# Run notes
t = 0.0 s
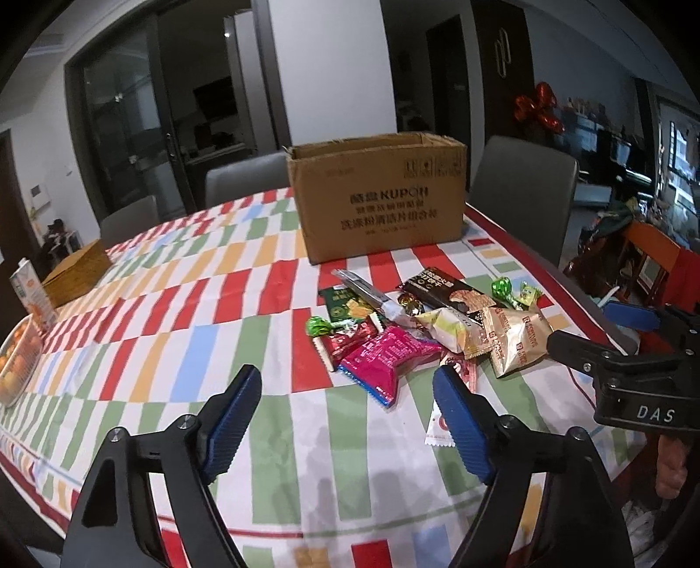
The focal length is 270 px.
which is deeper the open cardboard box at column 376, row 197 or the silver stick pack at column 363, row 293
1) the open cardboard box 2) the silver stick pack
1
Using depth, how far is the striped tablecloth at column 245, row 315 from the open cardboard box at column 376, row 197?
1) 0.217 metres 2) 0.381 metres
1
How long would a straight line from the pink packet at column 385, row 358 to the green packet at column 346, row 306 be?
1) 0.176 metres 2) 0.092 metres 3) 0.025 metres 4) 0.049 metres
2
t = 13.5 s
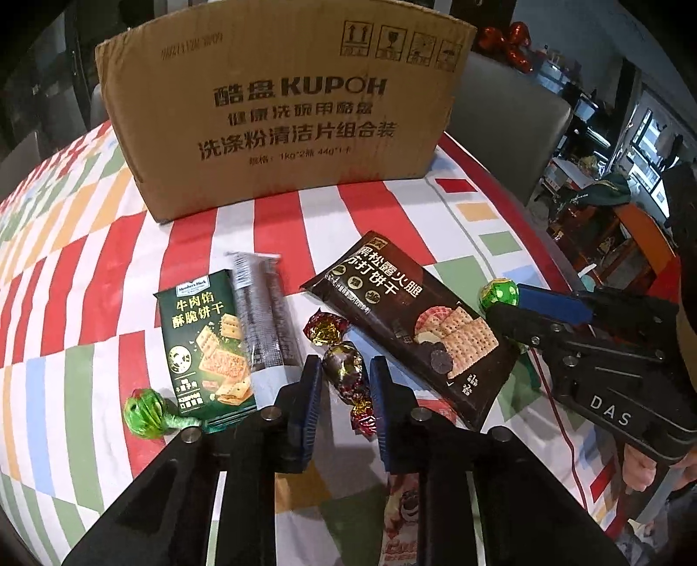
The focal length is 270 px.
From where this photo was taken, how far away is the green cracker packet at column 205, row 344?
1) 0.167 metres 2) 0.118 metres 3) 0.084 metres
2
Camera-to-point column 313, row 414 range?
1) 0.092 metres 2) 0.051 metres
1
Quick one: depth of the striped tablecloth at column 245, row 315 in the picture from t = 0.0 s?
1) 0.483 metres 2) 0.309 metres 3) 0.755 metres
2
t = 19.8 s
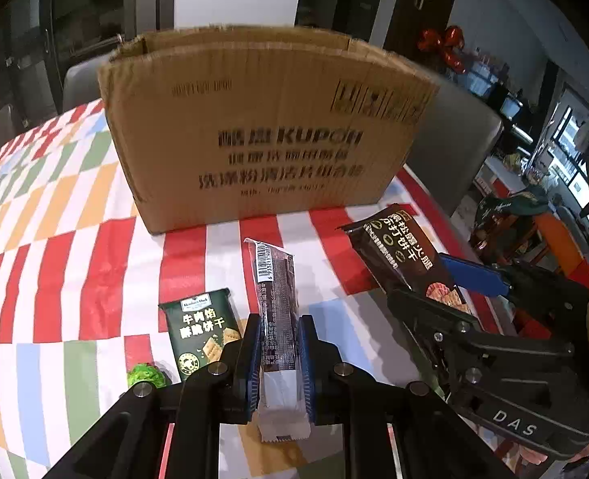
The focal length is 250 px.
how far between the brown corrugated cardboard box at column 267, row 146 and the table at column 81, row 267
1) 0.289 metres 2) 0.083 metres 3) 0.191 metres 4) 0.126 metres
3
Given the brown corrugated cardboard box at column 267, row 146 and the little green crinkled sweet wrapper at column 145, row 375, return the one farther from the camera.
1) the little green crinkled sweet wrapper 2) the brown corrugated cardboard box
2
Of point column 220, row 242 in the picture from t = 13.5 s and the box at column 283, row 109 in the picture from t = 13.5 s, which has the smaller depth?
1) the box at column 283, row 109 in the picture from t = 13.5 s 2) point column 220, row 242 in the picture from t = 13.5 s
1
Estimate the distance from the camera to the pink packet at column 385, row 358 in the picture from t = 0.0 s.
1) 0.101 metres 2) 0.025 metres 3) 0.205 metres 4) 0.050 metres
3
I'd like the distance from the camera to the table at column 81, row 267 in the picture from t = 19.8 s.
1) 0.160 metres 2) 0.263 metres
1
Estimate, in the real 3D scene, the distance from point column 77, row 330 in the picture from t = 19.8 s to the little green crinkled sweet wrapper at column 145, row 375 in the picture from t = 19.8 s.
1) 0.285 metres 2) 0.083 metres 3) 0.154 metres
2
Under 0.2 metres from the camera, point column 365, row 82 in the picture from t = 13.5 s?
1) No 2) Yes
2
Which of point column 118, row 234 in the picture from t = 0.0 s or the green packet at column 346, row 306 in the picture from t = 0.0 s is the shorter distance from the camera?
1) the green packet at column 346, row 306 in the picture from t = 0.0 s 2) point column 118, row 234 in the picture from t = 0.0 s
1
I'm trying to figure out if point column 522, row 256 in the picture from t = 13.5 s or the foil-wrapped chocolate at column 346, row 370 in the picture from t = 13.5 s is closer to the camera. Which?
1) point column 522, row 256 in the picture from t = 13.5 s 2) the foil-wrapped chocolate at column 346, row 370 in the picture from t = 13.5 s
2
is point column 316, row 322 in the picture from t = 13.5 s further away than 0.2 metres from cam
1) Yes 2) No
2
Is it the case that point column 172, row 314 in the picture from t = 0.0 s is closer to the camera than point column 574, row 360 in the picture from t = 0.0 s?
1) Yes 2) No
2
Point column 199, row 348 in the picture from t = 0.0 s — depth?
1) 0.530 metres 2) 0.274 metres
2
